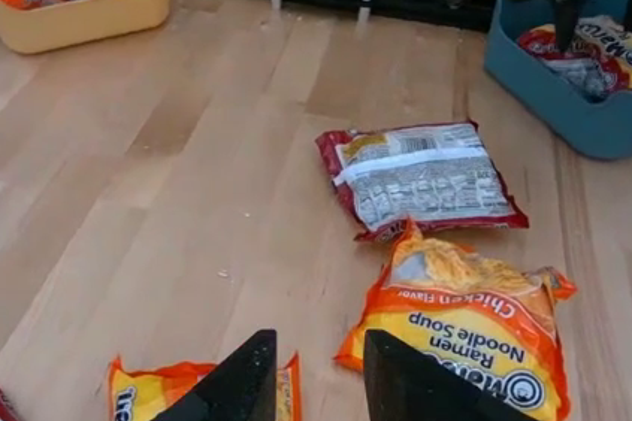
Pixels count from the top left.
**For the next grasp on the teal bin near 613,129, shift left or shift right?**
right

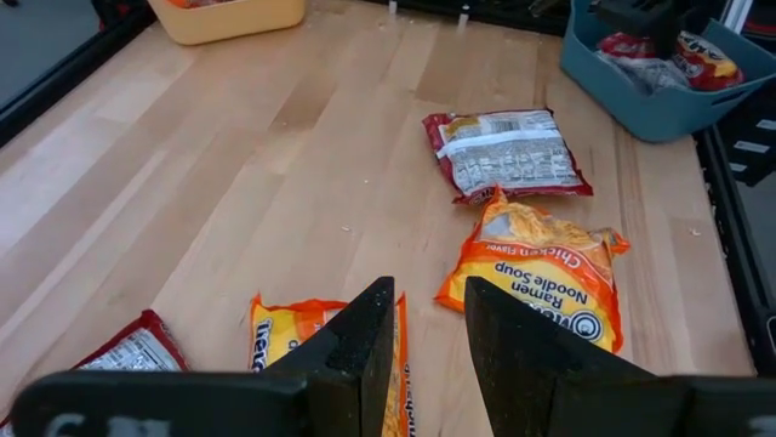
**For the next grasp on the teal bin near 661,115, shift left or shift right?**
right

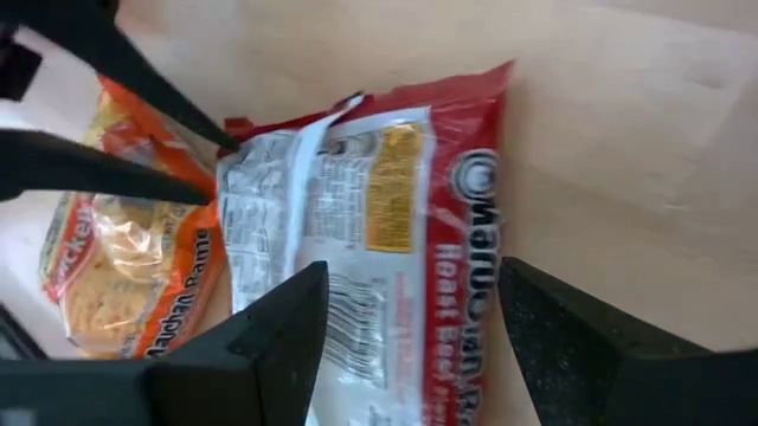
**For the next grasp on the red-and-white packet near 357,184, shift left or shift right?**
left

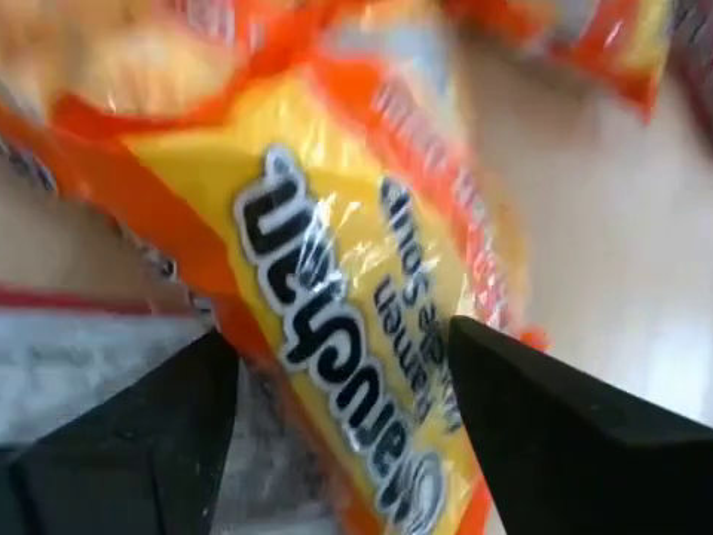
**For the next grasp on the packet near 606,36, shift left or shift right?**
right

